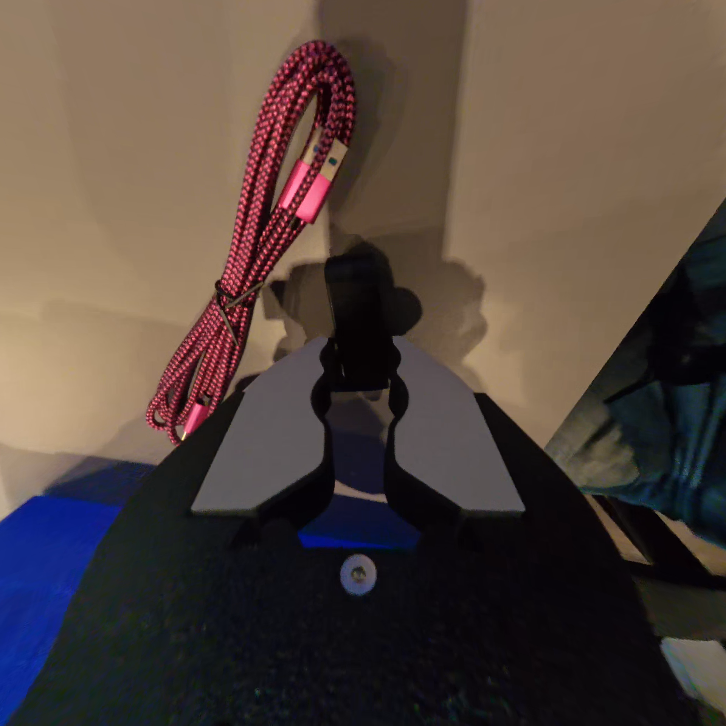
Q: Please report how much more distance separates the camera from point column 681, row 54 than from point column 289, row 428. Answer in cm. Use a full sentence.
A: Measured from the camera, point column 681, row 54 sits behind point column 289, row 428 by 2.2 cm.
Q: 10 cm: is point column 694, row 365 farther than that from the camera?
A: Yes
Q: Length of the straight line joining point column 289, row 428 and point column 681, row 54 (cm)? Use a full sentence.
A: In the real scene, point column 289, row 428 and point column 681, row 54 are separated by 17.7 cm, point to point.
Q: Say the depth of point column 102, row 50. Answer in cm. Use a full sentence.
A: In camera coordinates, point column 102, row 50 has a depth of 9.8 cm.
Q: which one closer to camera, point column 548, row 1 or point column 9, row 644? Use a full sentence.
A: In this photo, of point column 548, row 1 and point column 9, row 644, the one closer to the camera is point column 548, row 1.
